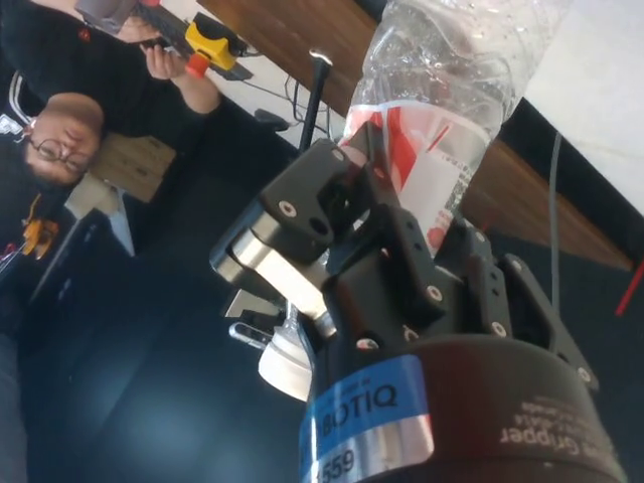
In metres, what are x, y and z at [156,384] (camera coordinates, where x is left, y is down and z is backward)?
(0.672, 0.532, -2.474)

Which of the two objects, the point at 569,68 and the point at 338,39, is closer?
the point at 569,68

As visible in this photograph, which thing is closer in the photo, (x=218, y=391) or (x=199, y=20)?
(x=199, y=20)

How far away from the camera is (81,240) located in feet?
14.16

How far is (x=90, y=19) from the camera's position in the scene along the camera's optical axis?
1115mm

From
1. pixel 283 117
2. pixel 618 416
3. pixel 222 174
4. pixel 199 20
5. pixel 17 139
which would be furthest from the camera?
pixel 222 174

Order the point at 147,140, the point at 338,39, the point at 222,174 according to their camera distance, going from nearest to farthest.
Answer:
the point at 338,39, the point at 222,174, the point at 147,140

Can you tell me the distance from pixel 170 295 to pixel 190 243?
27.0 centimetres

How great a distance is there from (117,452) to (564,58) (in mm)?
2381

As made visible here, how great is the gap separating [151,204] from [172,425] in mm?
1471

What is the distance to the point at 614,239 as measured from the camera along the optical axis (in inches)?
40.99

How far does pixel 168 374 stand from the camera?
2.45 meters

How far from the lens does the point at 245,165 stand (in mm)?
2838

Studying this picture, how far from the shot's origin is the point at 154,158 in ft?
10.74

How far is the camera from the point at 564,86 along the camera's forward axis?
1.794 ft

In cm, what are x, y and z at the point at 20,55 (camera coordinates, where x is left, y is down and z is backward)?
(77.8, -50.6, -158.5)

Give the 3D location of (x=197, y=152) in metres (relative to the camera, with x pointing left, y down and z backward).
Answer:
(0.665, -0.530, -3.244)

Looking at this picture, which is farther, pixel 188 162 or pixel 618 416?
pixel 188 162

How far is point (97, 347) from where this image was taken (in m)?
3.12

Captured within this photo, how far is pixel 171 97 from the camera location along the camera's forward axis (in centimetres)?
176.3

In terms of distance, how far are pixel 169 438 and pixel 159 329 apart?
1.976 ft

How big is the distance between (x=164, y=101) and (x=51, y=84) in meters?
0.29

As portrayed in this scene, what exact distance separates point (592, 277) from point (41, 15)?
1.41 metres
